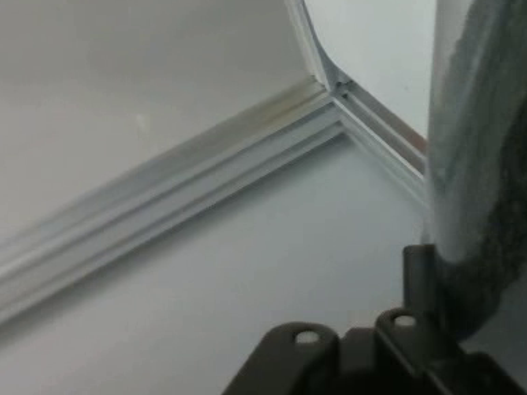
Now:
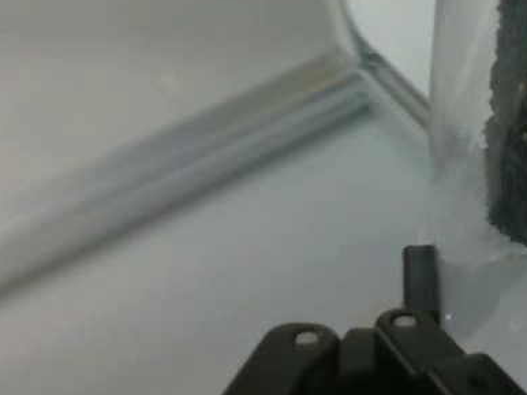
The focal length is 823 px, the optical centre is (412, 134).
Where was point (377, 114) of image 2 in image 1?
[354, 142]
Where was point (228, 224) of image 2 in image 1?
[205, 262]
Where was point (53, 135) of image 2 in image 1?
[20, 181]
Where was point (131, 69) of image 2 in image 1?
[99, 109]
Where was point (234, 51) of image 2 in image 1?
[204, 85]
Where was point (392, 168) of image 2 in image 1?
[371, 195]
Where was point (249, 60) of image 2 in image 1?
[220, 94]
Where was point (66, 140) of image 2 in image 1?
[33, 185]
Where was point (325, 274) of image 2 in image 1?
[307, 307]
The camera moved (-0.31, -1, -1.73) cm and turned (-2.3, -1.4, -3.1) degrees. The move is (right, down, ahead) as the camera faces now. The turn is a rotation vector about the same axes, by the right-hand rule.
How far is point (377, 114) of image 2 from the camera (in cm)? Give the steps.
Same point in image 1: (354, 142)
Lens distortion: small
With the camera's turn undone = (354, 142) rotated by (2.3, 1.4, 3.1) degrees = (375, 106)
Shift in y = 106 − 114 = -8 px, too small to triangulate
Depth by eye ≈ 99.5 cm
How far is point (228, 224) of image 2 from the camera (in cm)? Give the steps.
Same point in image 1: (205, 262)
Lens distortion: small
With the camera's turn undone = (205, 262) rotated by (2.3, 1.4, 3.1) degrees = (222, 217)
Shift in y = 217 − 224 = -7 px, too small to triangulate
Depth by eye ≈ 89.0 cm
